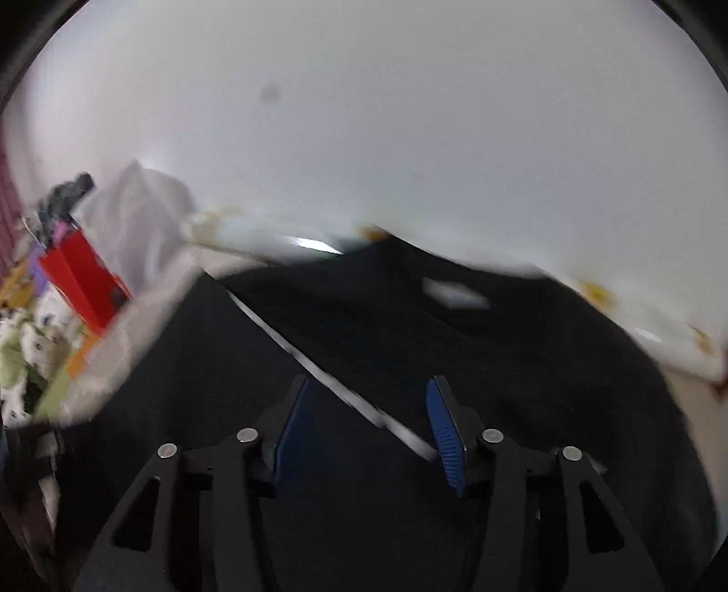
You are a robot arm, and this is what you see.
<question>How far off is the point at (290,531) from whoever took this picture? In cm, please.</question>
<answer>13.5 centimeters</answer>
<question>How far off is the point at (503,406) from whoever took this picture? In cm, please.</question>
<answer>19.4 centimeters</answer>
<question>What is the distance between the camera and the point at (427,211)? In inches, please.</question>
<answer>11.0 inches</answer>
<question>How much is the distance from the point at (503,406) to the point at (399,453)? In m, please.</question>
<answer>0.091 meters</answer>
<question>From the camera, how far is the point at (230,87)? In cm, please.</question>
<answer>23.7 centimeters</answer>
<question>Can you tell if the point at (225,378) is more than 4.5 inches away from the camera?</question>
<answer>Yes</answer>
